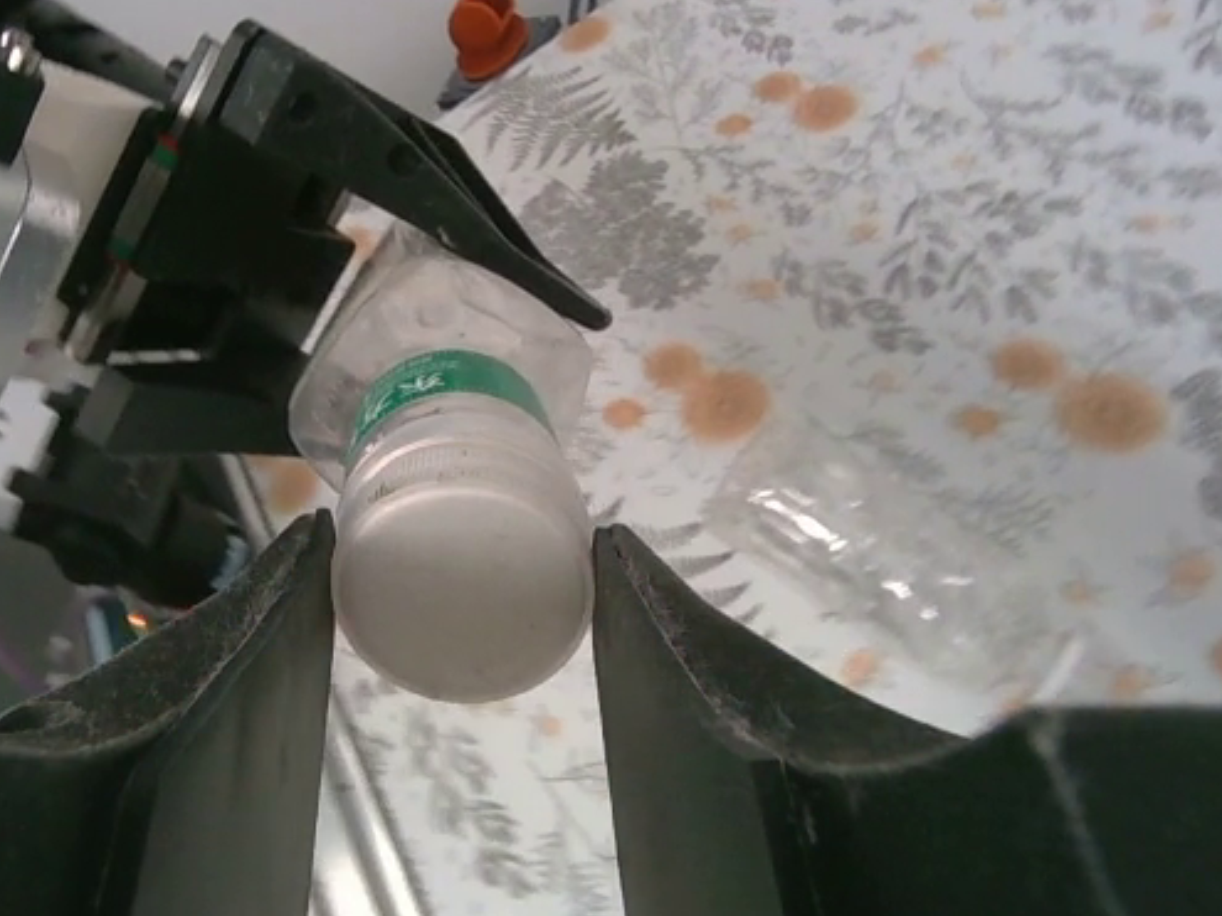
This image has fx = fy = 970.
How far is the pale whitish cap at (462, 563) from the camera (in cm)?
14.8
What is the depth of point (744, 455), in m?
0.494
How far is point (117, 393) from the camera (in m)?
0.222
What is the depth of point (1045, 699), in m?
0.382
